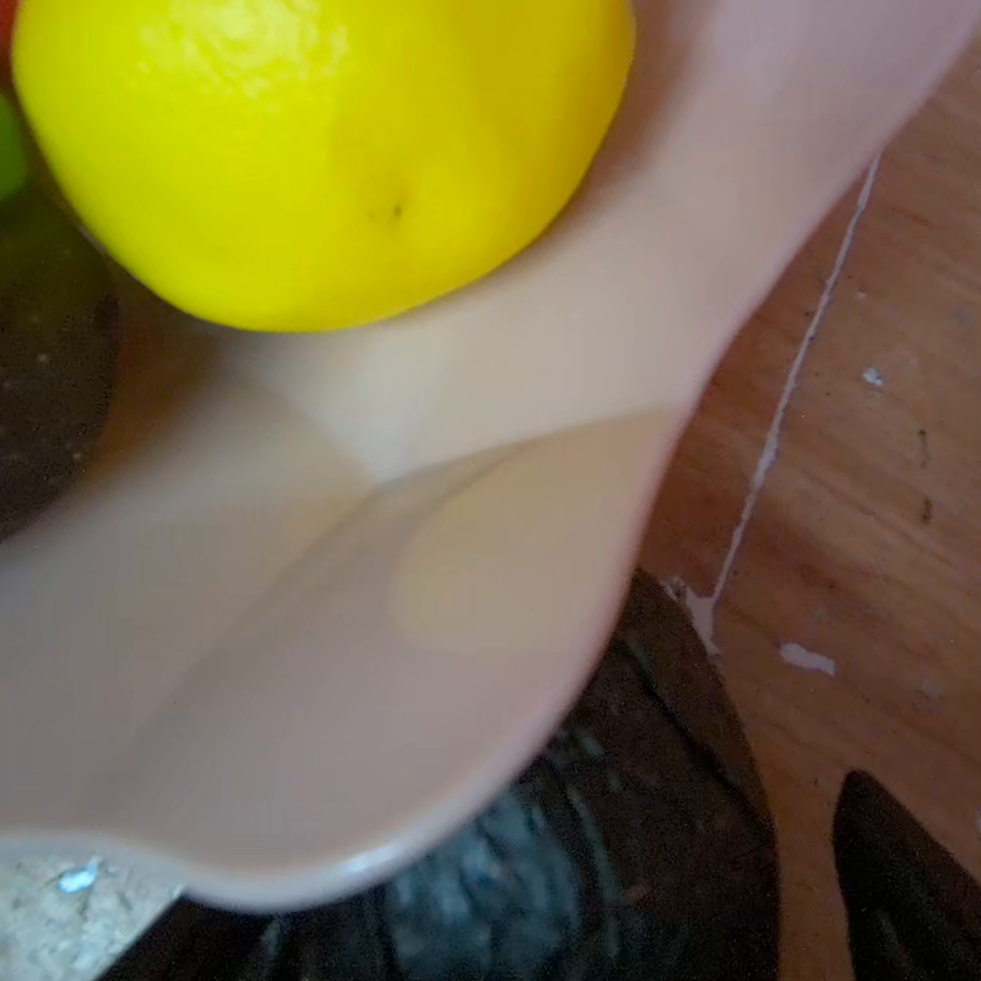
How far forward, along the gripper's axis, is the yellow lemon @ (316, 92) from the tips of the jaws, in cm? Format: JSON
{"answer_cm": 1.7}

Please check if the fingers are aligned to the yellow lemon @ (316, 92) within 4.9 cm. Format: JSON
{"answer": false}

